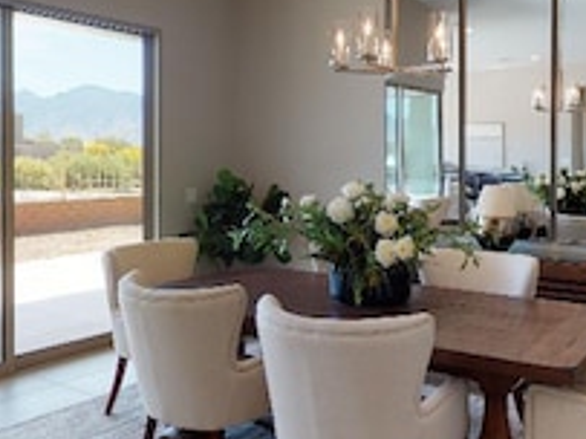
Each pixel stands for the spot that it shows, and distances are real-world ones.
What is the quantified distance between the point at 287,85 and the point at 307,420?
12.8 feet

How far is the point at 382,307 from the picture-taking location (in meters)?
2.87

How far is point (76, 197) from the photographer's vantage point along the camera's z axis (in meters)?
5.07

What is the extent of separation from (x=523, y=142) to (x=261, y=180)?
2328 millimetres

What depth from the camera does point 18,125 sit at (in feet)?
15.4

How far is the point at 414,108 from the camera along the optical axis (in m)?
4.96

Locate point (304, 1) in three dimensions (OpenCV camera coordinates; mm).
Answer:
(128, -1753, 5525)

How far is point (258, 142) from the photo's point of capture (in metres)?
5.89

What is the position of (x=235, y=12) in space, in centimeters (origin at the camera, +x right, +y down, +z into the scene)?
(-46, -179, 601)

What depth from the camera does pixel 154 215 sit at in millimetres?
5475

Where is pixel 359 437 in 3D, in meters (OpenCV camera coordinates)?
(0.22, 0.68, 2.12)

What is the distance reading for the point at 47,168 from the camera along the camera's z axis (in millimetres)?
4857

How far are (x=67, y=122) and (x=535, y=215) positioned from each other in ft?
10.8

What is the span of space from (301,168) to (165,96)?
3.95ft

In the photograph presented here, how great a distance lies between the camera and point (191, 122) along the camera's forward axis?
568 centimetres

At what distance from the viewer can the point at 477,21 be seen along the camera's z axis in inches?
179
